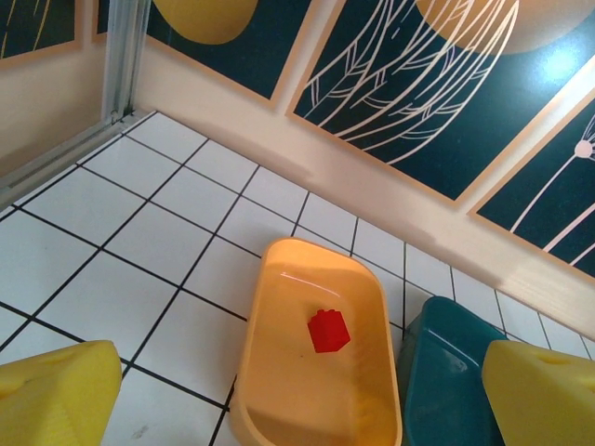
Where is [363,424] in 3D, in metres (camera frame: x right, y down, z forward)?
(0.072, 0.209, 0.384)

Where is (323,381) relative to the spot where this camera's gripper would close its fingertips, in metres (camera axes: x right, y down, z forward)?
(0.030, 0.142, 0.318)

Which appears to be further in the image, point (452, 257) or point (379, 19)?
point (452, 257)

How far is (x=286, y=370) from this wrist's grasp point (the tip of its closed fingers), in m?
0.334

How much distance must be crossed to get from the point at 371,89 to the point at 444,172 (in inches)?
7.08

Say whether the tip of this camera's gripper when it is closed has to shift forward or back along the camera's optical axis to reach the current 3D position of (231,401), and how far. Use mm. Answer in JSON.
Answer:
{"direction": "forward", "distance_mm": 262}

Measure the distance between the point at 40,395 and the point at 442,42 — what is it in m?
0.554

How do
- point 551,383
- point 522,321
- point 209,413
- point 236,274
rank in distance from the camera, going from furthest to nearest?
point 522,321 > point 236,274 > point 209,413 > point 551,383

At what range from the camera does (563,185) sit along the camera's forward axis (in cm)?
55.9

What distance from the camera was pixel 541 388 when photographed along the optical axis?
2.92 inches

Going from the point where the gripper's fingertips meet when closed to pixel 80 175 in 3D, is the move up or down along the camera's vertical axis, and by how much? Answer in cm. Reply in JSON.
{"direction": "up", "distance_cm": 9.9}

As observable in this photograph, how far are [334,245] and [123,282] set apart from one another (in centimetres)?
31.3

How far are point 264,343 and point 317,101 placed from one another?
368 mm

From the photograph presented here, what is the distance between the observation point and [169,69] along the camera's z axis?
59.3 centimetres

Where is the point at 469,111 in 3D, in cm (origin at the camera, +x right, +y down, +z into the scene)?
(25.1, -16.4, 52.9)

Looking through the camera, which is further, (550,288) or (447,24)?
(550,288)

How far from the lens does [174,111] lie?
2.089 feet

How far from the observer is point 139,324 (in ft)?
1.226

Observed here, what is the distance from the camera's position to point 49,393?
6.9 cm

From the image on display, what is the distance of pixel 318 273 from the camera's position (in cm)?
49.1

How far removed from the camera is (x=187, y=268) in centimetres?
44.4

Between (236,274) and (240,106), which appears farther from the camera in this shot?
(240,106)

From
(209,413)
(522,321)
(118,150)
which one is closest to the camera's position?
(209,413)

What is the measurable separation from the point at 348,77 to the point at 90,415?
540 millimetres

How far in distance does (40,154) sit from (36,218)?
0.487 ft

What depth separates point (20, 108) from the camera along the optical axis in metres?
0.445

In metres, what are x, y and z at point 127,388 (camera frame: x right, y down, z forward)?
(-0.152, 0.148, 0.329)
